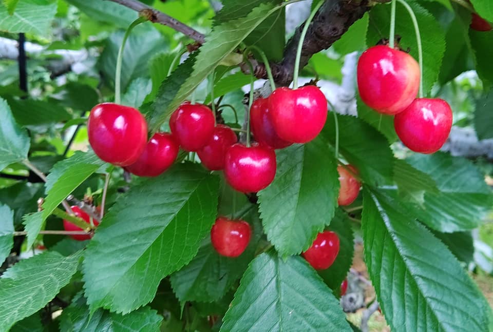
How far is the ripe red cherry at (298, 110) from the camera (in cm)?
28.1
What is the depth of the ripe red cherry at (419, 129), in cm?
28.9
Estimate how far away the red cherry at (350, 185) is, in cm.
34.9
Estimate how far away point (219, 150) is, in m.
0.323
